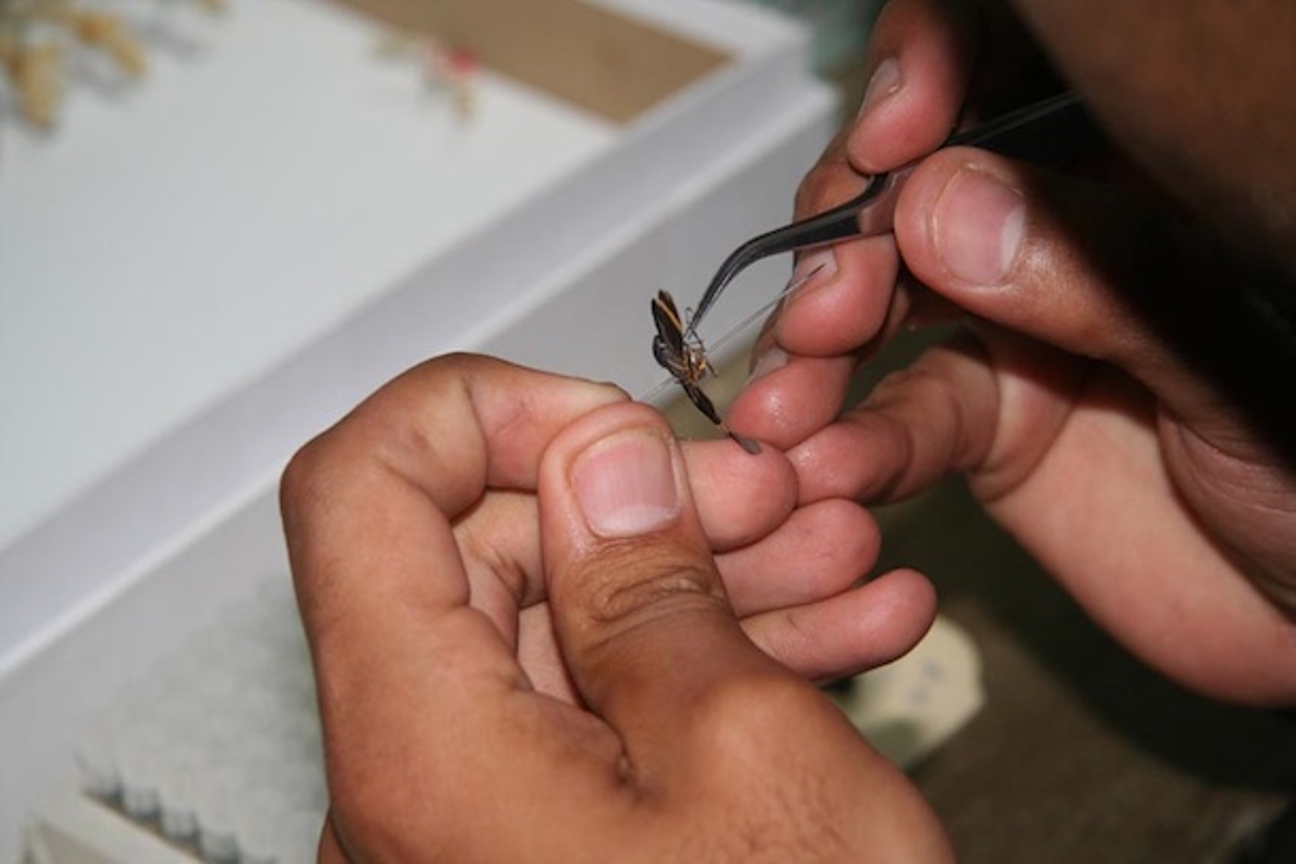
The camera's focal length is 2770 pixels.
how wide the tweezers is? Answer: That'd be about 0.9 cm.
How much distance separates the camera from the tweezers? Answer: Roughly 35.9 cm from the viewpoint.
